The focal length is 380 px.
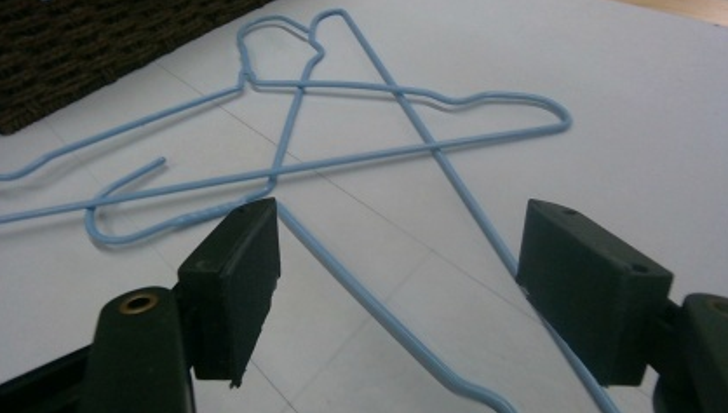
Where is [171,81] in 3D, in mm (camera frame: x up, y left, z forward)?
(98, 150, 293)

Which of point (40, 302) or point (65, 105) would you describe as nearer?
point (40, 302)

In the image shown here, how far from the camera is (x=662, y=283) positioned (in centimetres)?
6.6

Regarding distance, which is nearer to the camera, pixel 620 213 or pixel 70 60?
pixel 620 213

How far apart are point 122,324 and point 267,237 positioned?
36 millimetres

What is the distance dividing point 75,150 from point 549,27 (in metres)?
0.357

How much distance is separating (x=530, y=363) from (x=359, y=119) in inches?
6.74

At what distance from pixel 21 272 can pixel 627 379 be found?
0.850 feet

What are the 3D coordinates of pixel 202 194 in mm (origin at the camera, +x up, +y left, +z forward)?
(7, 94, 220)

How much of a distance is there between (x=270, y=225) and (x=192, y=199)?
0.484ft

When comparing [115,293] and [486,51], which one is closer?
[115,293]

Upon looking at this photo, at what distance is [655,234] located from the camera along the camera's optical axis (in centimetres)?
18.3

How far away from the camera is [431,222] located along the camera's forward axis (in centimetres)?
19.7

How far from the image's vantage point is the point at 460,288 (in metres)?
0.173

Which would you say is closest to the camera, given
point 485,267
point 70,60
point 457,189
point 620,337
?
point 620,337

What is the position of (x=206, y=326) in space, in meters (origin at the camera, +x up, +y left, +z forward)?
(-0.022, 0.028, 0.068)

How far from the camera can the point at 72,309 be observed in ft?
0.593

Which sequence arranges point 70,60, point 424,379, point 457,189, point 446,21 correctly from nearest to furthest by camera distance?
point 424,379 → point 457,189 → point 70,60 → point 446,21

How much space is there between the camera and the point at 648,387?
0.136m

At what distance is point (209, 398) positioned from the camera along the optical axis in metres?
0.152

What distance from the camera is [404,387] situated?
149 millimetres

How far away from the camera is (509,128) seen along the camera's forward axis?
23.6cm

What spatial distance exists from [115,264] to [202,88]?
15.0cm
